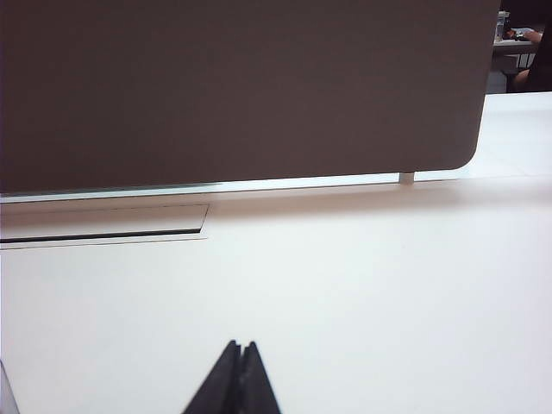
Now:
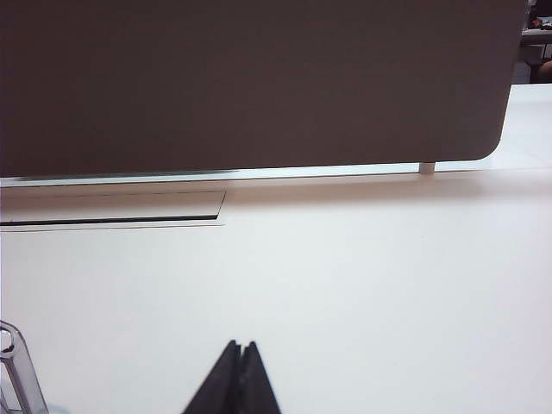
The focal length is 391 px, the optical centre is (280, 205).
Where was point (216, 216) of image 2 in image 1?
[199, 230]
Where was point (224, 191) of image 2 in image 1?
[207, 204]
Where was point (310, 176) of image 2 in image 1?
[293, 187]
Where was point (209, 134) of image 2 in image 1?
[190, 147]
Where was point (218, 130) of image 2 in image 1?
[200, 143]
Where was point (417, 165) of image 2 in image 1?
[397, 175]
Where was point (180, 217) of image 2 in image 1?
[162, 232]
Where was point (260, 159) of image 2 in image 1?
[242, 171]
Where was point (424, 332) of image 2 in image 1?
[411, 341]
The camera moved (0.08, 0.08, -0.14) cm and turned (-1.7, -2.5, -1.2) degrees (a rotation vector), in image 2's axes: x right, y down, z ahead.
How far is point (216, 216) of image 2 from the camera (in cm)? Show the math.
Match in image 1: (199, 230)
Lens distortion: small
Corrected for the turn = (199, 230) rotated by (1.7, 2.5, 1.2) degrees = (216, 217)
Shift in y = 217 - 216 = 1 px, too small to triangulate
Depth ≈ 53.4 cm
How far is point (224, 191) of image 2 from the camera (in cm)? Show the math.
Match in image 1: (207, 204)
Lens distortion: small
Corrected for the turn = (207, 204) rotated by (1.7, 2.5, 1.2) degrees = (225, 191)
Shift in x = 225 - 224 = 1 px, too small to triangulate
Depth ≈ 61.4 cm
